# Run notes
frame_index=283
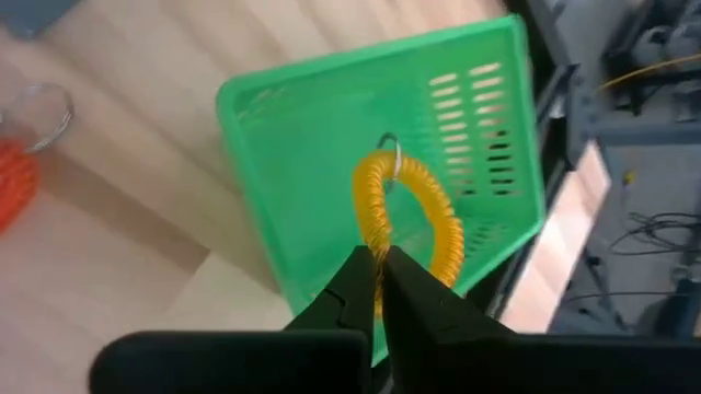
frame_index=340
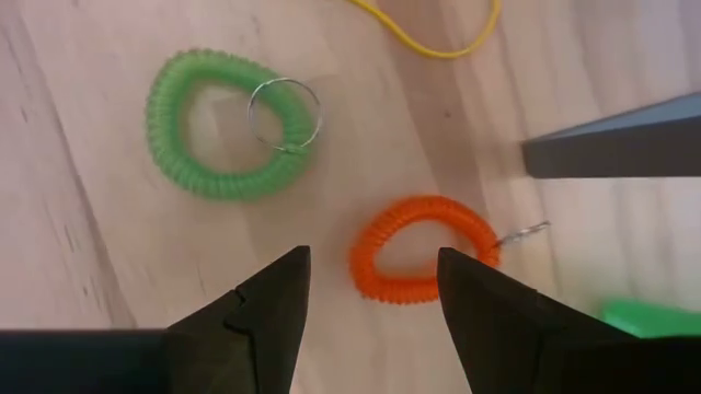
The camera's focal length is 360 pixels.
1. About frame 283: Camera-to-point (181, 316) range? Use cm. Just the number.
15.2
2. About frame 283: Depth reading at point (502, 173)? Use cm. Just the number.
19.9
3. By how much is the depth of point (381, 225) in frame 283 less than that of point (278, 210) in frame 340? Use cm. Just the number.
2.3
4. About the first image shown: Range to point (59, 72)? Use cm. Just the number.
12.2
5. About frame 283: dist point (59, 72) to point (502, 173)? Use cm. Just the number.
20.4
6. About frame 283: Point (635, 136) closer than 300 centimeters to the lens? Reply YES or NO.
YES
